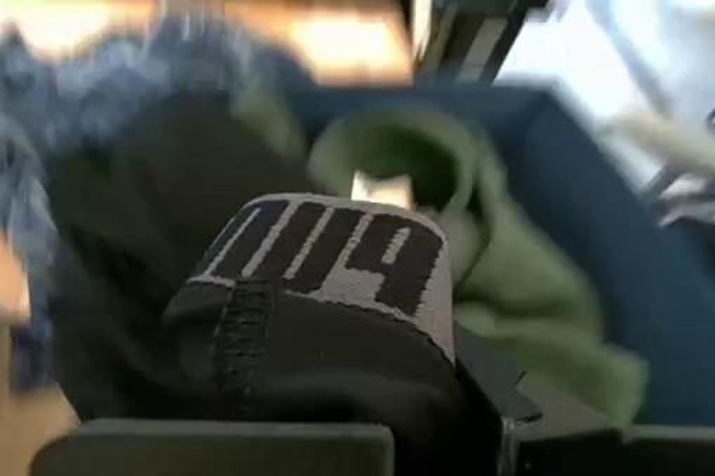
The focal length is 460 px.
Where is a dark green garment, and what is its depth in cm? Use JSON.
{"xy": [523, 295], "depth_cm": 28.3}
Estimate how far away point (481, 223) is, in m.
0.29
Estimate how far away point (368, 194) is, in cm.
30.0
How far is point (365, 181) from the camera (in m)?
0.30
